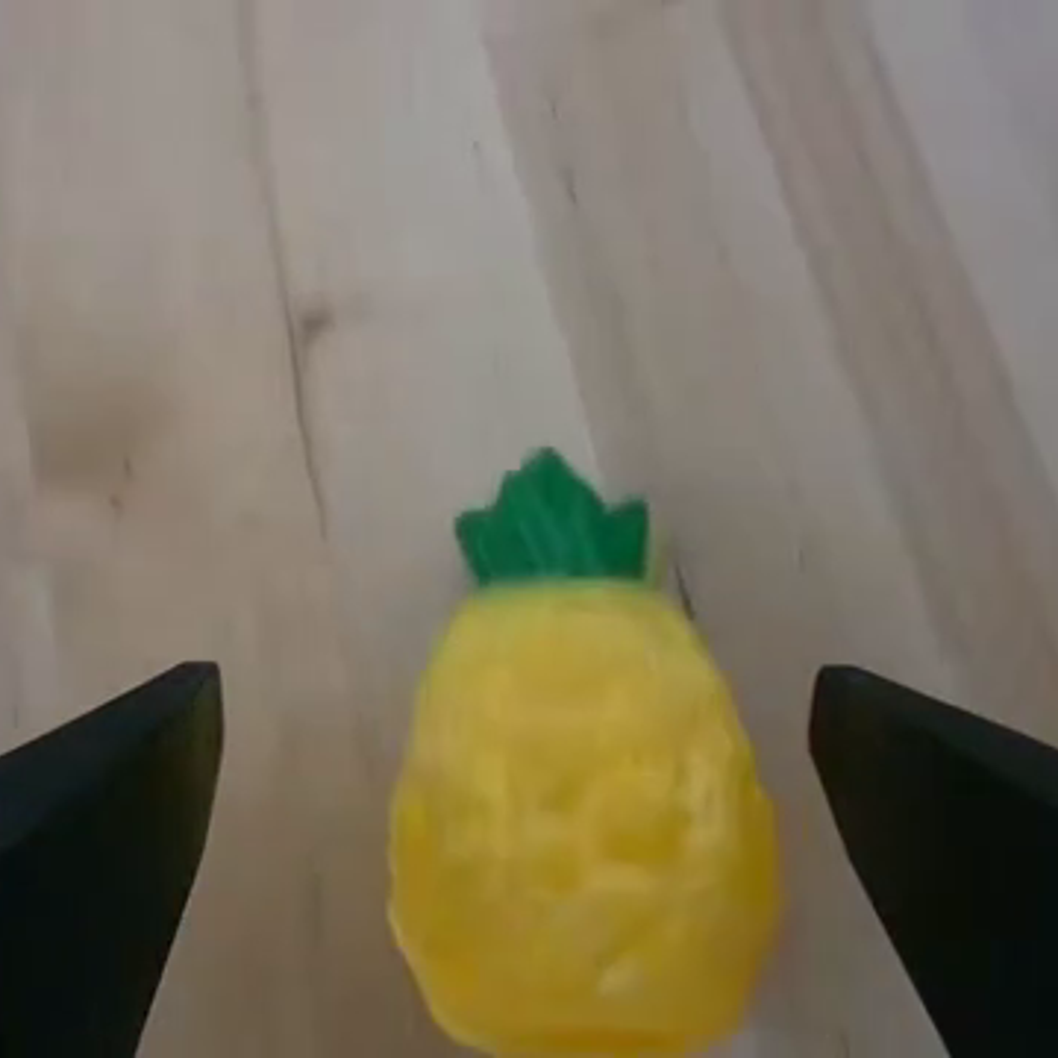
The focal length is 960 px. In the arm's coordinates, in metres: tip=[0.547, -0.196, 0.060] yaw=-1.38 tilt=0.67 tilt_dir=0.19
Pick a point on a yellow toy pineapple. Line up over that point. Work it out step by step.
Yellow toy pineapple: pixel (580, 771)
Going straight down, the gripper lands at: (522, 703)
Error right in the image ~ 0.005 m
Error up in the image ~ -0.008 m
Image right, in the arm's axes = (cos(yaw), sin(yaw)) = (cos(-1.38), sin(-1.38)) = (0.190, -0.982)
Image up, in the arm's axes = (-sin(yaw), cos(yaw)) = (0.982, 0.190)
Move = error right * image right + error up * image up = 0.005 * (0.190, -0.982) + (-0.008) * (0.982, 0.190) = (-0.007, -0.006) m
New position = tip + move = (0.547, -0.196) + (-0.007, -0.006) = (0.540, -0.202) m
Length of the move = sqrt((-0.007)**2 + (-0.006)**2) = 0.009 m
Lined up before moving (within 0.02 m)? 0.009 < 0.02, so yes
